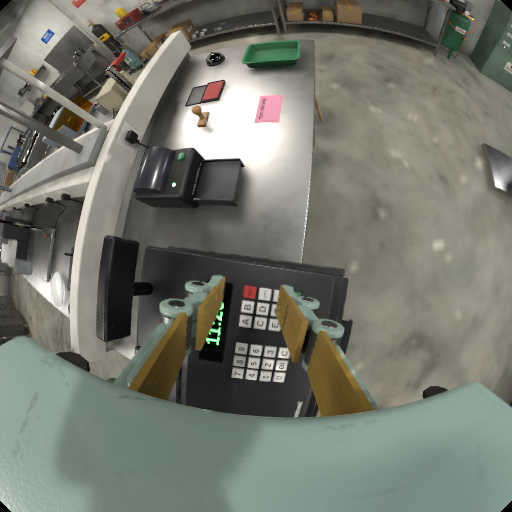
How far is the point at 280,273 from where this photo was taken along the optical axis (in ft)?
1.115

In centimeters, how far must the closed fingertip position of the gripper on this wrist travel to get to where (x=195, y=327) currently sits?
6.7

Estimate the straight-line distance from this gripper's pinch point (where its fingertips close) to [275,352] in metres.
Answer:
0.181

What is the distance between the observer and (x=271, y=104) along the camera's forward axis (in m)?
0.553

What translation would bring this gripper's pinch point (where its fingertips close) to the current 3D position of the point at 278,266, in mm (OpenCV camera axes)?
(41, -27, 147)

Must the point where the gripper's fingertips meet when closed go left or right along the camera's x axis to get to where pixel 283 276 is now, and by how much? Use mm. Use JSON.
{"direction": "right", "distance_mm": 49}

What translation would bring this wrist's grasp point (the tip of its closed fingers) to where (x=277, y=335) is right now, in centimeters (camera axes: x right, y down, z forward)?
(4.0, 8.7, 13.9)

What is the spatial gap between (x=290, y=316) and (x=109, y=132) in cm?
74.7

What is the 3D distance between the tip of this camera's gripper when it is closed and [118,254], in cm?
21.0

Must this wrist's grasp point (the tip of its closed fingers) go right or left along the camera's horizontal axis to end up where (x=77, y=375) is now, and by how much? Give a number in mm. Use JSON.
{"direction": "left", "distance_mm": 25}

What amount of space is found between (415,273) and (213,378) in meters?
1.377

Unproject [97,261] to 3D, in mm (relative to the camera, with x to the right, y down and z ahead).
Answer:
(-476, 16, 518)

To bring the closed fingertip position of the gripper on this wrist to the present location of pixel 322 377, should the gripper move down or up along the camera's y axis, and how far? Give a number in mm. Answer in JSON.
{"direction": "down", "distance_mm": 19}

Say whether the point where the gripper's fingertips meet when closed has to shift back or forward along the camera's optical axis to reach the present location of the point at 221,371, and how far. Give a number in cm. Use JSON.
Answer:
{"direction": "forward", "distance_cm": 13.0}

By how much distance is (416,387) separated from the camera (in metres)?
1.012

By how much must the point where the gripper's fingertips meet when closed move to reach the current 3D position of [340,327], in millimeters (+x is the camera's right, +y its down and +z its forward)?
(58, 0, -74)

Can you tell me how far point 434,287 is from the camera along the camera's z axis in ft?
3.521

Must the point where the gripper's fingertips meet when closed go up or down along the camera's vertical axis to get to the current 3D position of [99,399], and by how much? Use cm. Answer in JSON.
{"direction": "up", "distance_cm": 2.3}

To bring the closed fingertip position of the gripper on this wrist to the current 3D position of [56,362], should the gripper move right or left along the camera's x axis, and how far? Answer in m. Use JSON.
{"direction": "left", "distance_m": 0.031}

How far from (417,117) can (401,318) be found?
1.641 m
